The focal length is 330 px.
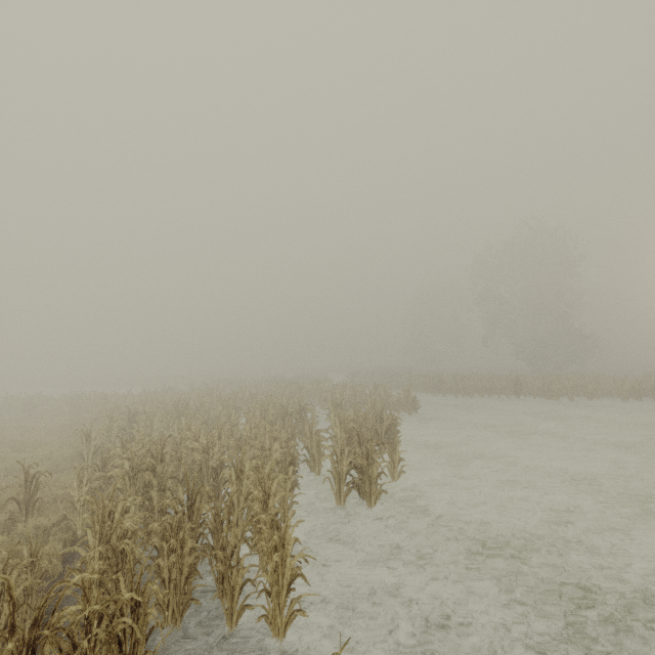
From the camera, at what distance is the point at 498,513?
26.8 feet

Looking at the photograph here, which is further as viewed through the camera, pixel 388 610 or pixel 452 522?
pixel 452 522

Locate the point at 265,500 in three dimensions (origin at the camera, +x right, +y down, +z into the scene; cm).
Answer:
(-114, 320, 604)

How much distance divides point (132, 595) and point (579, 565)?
749 cm

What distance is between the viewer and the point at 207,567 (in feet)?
20.3

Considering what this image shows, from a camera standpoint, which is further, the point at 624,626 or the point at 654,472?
the point at 654,472

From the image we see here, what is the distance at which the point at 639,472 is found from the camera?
34.5 feet

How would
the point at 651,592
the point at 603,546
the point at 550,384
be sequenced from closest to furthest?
the point at 651,592
the point at 603,546
the point at 550,384

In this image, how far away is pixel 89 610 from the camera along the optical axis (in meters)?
3.18

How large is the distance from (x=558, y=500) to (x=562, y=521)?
1.21 meters

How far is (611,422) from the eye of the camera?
678 inches

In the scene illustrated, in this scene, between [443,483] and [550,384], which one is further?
[550,384]

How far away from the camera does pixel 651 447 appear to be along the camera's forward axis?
12852 mm

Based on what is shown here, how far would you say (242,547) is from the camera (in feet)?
22.5

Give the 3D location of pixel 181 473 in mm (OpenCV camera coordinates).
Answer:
(-3834, 3834, 8609)

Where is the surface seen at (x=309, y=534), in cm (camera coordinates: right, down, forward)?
(-40, 462, 730)

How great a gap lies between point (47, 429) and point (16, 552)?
48.2ft

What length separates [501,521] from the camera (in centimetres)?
778

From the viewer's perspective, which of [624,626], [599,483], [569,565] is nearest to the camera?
[624,626]

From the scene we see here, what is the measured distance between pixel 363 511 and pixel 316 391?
53.5ft
